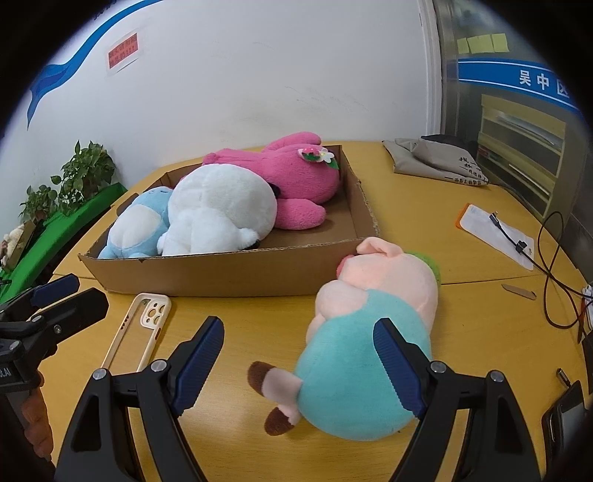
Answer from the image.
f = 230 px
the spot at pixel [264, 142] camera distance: 85 centimeters
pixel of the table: [463, 334]
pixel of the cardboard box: [230, 273]
